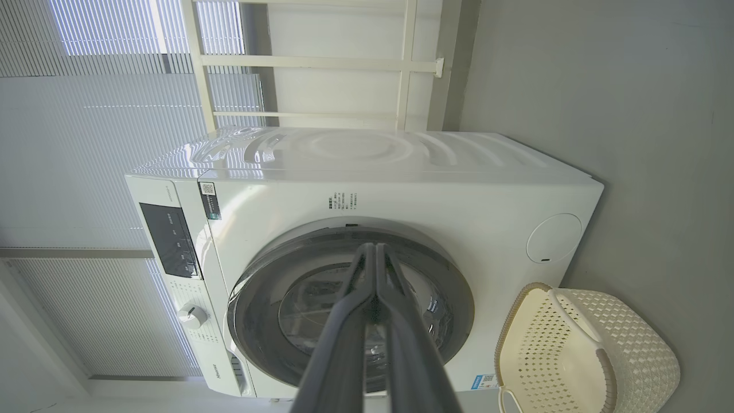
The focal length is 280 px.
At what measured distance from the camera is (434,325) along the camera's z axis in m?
0.536

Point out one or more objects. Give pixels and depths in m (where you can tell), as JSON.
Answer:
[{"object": "round knob", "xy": [192, 315], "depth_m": 0.532}, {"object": "dark control panel", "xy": [172, 241]}]
